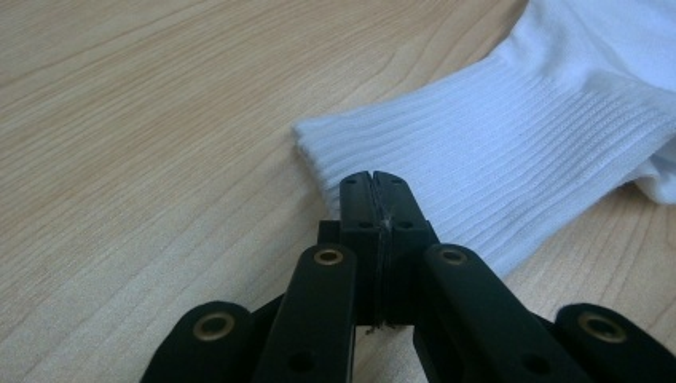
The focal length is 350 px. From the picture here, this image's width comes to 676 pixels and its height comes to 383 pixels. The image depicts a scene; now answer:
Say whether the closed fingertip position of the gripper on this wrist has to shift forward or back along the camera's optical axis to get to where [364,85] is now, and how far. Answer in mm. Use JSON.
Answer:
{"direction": "forward", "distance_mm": 34}

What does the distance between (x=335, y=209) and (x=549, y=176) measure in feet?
0.23

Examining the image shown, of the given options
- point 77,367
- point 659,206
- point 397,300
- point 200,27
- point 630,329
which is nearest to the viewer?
point 630,329

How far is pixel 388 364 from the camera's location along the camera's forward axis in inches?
4.12

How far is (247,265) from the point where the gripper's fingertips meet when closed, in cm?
4.3

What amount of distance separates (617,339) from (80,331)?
13.3 cm

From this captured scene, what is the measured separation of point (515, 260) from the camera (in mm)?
102

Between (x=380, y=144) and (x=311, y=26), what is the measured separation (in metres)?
0.08

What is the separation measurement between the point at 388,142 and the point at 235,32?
9.2 centimetres

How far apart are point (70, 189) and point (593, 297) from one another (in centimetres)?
18.5

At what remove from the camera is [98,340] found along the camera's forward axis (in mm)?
103

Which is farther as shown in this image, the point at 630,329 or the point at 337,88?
the point at 337,88

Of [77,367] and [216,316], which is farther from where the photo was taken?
[77,367]

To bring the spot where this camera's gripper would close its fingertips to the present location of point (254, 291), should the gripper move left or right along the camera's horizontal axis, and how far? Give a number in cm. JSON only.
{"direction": "left", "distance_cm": 3.7}

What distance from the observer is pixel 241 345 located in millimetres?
55

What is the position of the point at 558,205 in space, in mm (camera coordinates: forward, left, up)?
(106, -68, -4)

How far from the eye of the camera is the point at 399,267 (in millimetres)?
78

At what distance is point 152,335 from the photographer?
0.341 ft

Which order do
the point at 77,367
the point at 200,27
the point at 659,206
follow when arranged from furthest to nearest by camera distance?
1. the point at 200,27
2. the point at 659,206
3. the point at 77,367

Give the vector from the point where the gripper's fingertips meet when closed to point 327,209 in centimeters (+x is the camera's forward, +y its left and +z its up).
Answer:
(0.4, 1.3, 0.1)

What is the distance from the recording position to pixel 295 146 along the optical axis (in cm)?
13.2

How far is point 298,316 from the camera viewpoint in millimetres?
57

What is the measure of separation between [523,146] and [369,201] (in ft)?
0.23

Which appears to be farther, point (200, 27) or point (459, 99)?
point (200, 27)

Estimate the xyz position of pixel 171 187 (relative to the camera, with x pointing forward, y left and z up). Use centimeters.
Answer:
(12.4, 6.0, 0.2)

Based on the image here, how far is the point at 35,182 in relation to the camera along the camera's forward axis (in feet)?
0.40

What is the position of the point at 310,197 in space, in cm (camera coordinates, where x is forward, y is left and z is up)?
(12.3, 1.0, -0.2)
